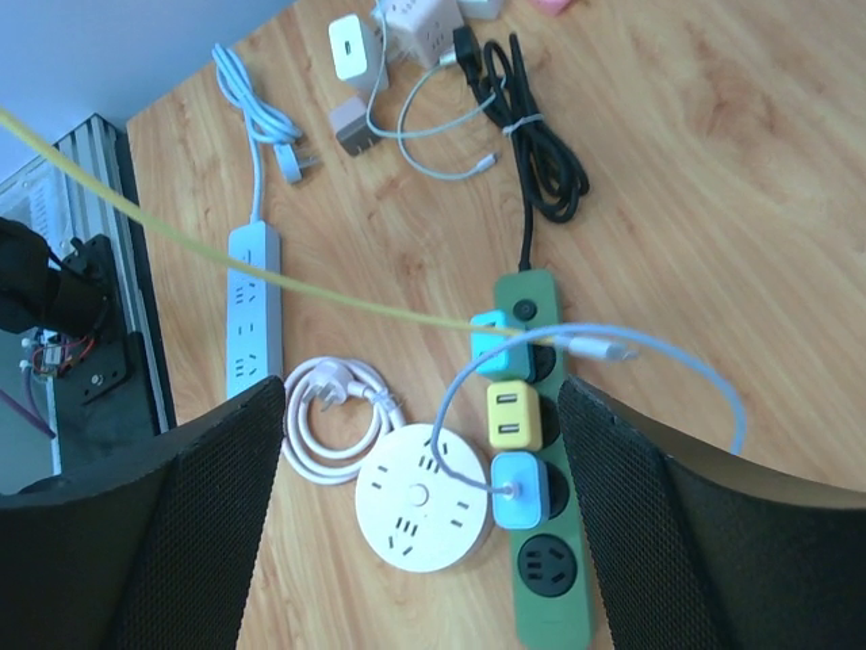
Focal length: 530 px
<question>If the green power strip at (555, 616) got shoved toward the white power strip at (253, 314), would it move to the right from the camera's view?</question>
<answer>no</answer>
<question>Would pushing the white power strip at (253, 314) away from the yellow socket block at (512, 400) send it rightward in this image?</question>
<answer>no</answer>
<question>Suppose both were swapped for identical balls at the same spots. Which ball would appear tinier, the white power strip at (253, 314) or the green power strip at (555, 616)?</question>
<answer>the white power strip</answer>
